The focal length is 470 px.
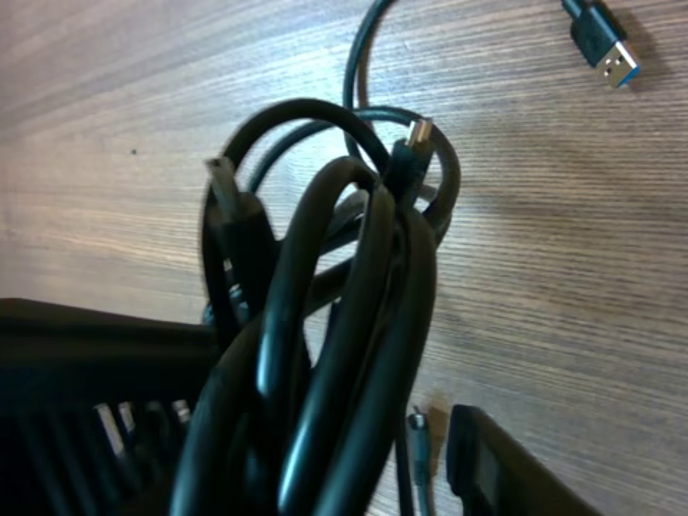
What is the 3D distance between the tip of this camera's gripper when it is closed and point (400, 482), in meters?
0.180

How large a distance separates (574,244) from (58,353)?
0.609 feet

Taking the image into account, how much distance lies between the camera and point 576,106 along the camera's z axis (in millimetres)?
187

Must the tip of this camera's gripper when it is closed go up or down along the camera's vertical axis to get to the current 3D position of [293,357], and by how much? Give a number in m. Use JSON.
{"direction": "up", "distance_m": 0.019}

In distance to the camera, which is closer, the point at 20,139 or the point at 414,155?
the point at 414,155

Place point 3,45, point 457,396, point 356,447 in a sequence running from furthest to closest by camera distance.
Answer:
point 3,45 > point 457,396 > point 356,447

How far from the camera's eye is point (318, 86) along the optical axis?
25.9 centimetres

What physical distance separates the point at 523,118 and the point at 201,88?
0.704ft

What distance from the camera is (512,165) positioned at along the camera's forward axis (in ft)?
0.670

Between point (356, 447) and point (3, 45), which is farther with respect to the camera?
point (3, 45)

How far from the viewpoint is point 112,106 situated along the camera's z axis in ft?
1.231

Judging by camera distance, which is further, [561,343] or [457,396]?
[457,396]

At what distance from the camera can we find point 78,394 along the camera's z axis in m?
0.091

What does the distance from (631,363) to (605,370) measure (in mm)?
10

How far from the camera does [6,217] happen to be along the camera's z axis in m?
0.514

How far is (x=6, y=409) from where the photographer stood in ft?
0.282

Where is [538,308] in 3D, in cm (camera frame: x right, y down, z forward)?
(8.7, 2.3, 20.5)

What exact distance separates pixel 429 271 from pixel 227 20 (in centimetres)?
27.4

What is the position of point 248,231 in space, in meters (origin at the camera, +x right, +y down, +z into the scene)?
(-0.018, -0.005, 0.090)

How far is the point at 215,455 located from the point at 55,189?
0.463 metres

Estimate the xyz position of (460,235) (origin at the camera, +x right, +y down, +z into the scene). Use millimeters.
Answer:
(56, -11, 222)

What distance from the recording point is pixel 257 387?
7.3 centimetres

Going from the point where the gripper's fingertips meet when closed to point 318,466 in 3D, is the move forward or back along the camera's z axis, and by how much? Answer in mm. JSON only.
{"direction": "back", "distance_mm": 30}

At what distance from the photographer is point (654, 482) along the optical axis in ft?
0.612

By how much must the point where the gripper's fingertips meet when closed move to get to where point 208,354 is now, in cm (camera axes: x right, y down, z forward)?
(-3.4, -1.3, 1.1)

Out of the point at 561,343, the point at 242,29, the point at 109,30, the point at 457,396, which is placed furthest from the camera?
the point at 109,30

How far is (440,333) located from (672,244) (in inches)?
4.25
